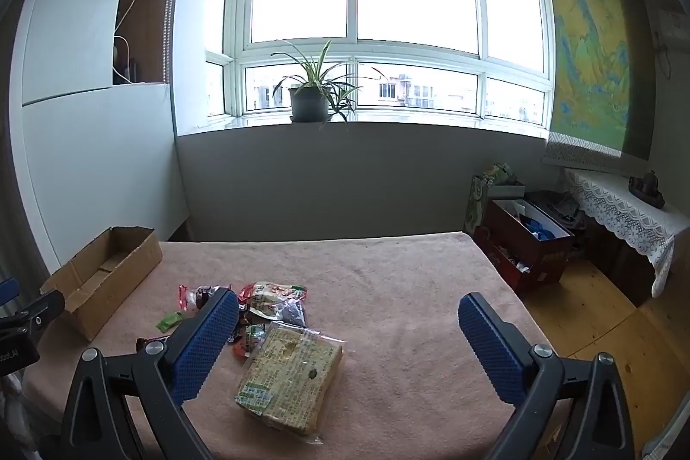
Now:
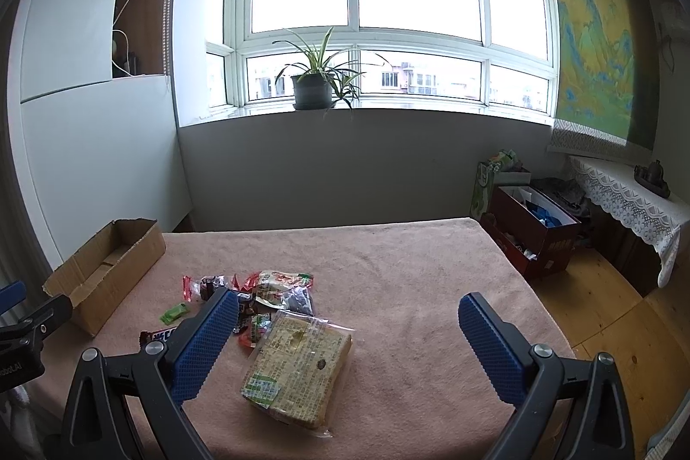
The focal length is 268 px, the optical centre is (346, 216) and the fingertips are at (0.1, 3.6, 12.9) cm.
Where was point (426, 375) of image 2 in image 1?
[415, 385]
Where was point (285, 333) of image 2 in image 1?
[278, 344]
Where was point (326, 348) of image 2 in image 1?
[318, 358]
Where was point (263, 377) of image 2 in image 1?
[257, 385]
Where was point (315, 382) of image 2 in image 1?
[307, 391]
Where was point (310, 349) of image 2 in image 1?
[302, 359]
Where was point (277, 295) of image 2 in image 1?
[271, 306]
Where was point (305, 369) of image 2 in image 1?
[297, 378]
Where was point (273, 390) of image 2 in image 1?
[265, 398]
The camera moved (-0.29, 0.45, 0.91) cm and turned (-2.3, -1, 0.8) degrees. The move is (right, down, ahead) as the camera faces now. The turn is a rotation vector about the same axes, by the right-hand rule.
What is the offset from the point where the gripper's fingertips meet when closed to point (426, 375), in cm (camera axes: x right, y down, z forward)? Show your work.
In image 1: (415, 385)
Lens distortion: too large to triangulate
Estimated depth ~ 23.4 cm
Right of the camera ~ 8.3 cm
Down from the camera ~ 16.6 cm
From the fingertips = (right, down, depth) - fingertips = (8.3, 16.6, 23.4) - (0.1, 3.6, 12.9) = (8.2, 13.0, 10.5) cm
Is that point where the fingertips would close? no
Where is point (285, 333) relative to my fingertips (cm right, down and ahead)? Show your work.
In image 1: (278, 344)
Lens distortion: too large to triangulate
Estimated depth ~ 24.3 cm
Right of the camera ~ -6.1 cm
Down from the camera ~ 11.7 cm
From the fingertips = (right, down, depth) - fingertips = (-6.1, 11.7, 24.3) - (0.1, 3.6, 12.9) = (-6.2, 8.1, 11.4) cm
Is that point where the fingertips would close? no
